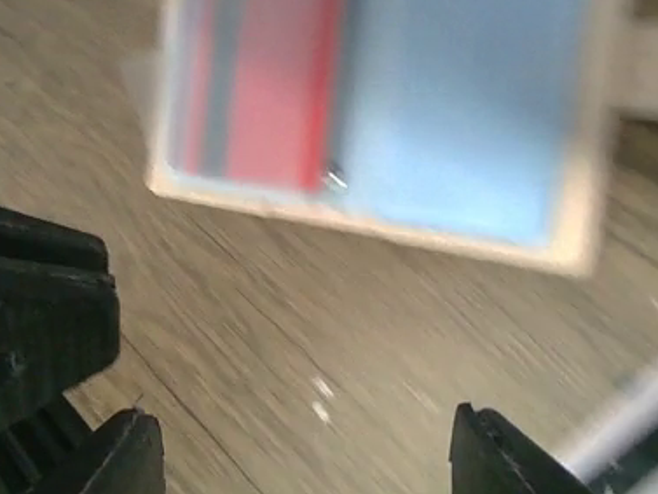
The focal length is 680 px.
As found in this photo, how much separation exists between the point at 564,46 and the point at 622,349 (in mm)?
77

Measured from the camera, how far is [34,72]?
29.9 centimetres

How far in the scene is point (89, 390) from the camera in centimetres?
28.7

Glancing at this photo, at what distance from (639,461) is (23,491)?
0.857 feet

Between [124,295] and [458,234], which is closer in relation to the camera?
[458,234]

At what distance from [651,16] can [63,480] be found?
164 millimetres

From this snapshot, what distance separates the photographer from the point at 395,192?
0.653ft

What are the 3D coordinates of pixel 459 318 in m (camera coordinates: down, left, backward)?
(0.020, -0.037, -0.197)

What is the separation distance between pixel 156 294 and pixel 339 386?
86mm

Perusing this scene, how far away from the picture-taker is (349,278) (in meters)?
0.215

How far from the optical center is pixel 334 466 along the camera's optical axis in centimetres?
22.3

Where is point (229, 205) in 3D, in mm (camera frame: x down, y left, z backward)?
(-15, 35, -237)

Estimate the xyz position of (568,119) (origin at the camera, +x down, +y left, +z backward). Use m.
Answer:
(-0.032, -0.060, -0.173)

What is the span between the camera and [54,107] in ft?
0.957

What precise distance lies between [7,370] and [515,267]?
134 mm

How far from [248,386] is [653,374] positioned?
0.129 meters

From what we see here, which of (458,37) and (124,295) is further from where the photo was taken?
(124,295)

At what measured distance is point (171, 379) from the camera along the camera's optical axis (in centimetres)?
26.0

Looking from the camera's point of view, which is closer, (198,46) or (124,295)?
(198,46)

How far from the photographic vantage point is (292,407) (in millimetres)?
230

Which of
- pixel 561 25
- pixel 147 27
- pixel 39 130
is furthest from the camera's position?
pixel 39 130

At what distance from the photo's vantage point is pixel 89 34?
277 mm

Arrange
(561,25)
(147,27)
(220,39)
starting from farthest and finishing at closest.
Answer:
(147,27), (220,39), (561,25)
